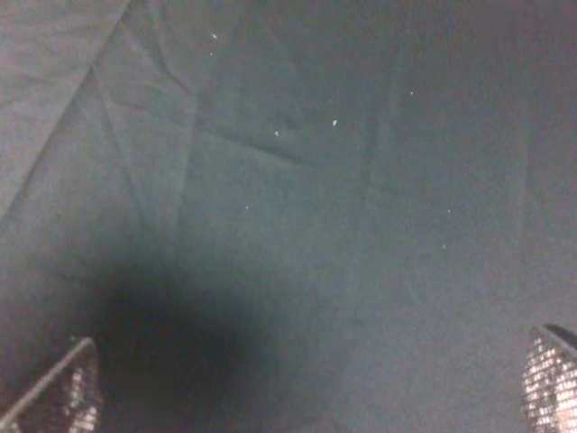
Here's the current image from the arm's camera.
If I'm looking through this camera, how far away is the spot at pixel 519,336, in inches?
The spot at pixel 519,336 sits about 12.4 inches away.
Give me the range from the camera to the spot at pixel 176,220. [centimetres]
About 33.7 centimetres.
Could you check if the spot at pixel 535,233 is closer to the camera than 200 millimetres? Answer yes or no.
No
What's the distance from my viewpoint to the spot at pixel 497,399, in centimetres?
I'd say 30.2 centimetres.
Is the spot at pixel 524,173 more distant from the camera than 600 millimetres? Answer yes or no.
No
